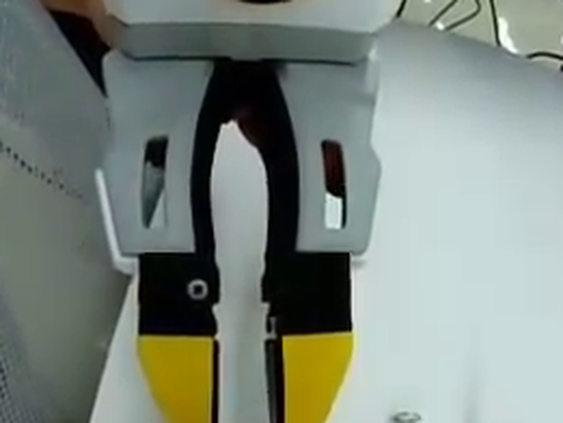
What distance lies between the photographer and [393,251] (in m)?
0.28

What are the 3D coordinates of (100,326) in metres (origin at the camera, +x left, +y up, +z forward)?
(0.121, -0.076, 0.283)

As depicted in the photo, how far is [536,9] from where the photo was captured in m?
0.91

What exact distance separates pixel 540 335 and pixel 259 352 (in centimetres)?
18.4

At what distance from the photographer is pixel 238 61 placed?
13.3 centimetres

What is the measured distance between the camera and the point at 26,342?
216mm

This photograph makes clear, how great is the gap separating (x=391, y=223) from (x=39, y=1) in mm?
246

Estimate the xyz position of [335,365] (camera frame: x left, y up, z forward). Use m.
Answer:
(-0.015, -0.042, 0.120)

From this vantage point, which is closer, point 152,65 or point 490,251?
point 152,65

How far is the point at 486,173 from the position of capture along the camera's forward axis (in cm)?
33.5

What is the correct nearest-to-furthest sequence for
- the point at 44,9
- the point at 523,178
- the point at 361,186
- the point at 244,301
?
the point at 361,186 < the point at 44,9 < the point at 244,301 < the point at 523,178

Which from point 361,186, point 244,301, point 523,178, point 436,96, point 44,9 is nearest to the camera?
point 361,186

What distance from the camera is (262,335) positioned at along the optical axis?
0.24m

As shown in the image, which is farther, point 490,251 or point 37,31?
point 490,251

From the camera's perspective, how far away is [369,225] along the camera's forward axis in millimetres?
130

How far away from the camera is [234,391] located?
0.716ft

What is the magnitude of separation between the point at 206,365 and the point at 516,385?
212 millimetres

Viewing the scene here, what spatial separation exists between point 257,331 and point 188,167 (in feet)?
0.46

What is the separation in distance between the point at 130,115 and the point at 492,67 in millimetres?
430

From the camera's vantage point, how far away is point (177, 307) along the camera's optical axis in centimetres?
11.7

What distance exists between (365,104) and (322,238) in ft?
0.14

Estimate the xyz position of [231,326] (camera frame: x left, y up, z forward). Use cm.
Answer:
(2.6, -6.2, 23.9)

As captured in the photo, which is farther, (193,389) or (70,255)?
(70,255)
